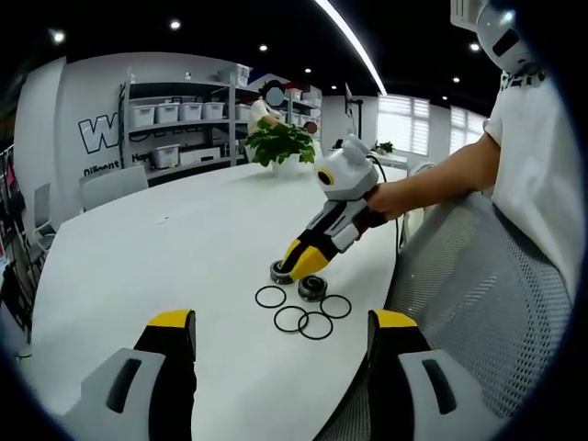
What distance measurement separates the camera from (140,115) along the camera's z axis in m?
1.32

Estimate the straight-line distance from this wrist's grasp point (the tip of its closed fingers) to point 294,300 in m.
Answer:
0.15

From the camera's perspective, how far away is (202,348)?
17.8cm

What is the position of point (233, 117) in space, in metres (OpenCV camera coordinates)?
(-0.772, -1.469, 2.297)

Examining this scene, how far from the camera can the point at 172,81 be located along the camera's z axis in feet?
4.64

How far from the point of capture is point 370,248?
38.5 cm

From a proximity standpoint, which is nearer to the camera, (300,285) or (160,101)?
(300,285)

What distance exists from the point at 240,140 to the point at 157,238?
269.7 cm

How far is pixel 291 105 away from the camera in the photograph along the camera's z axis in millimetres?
3342

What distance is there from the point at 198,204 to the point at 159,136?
7.463 ft

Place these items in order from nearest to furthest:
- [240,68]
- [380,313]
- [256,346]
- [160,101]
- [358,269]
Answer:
[380,313] < [256,346] < [358,269] < [160,101] < [240,68]

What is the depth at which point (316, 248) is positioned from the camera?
0.778 ft

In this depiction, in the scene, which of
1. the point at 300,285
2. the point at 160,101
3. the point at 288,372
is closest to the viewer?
the point at 288,372

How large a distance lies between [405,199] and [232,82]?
2870mm

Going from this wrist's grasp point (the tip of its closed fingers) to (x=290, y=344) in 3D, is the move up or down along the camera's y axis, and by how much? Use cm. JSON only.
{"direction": "down", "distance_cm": 8.1}

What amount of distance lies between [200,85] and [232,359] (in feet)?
8.99

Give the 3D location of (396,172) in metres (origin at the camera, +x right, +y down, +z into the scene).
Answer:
(0.901, -0.442, 1.432)

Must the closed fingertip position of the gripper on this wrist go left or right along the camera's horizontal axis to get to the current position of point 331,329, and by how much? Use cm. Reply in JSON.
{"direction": "right", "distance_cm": 4.8}

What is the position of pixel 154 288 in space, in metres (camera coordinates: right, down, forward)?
(-0.226, 0.107, 0.255)

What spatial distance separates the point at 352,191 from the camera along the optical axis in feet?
0.78

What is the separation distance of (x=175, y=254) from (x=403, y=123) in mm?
6105

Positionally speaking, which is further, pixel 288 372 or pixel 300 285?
pixel 300 285

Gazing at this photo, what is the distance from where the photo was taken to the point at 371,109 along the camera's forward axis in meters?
4.67

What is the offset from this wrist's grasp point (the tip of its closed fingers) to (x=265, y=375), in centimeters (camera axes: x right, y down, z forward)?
(-2.9, 10.0, 4.3)

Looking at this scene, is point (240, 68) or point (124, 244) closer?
point (124, 244)

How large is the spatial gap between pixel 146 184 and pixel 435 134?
246.34 inches

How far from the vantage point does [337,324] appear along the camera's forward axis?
22.1 cm
